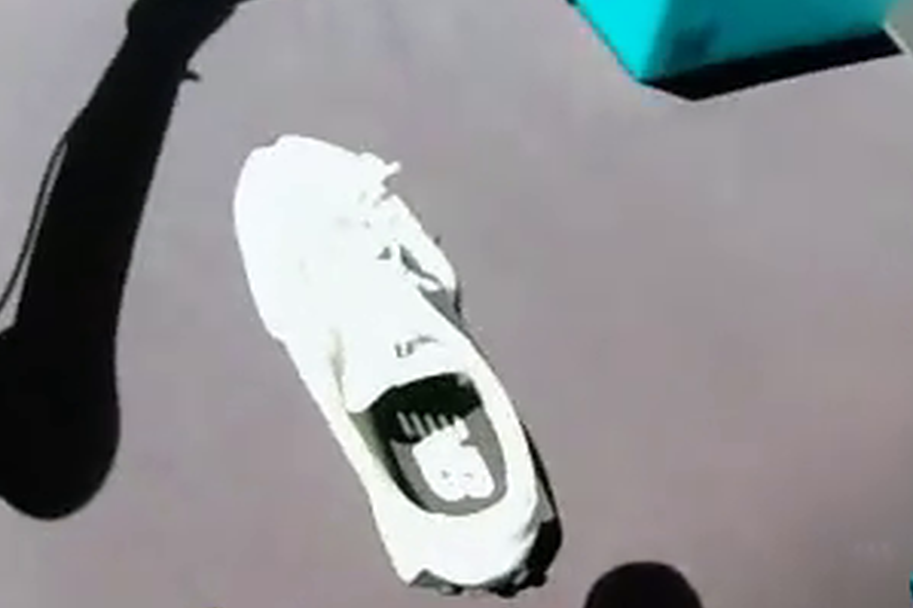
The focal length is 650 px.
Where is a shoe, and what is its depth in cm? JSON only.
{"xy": [377, 362], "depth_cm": 27.8}
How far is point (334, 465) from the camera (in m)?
0.37
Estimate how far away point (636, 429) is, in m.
0.38
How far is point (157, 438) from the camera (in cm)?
37.7
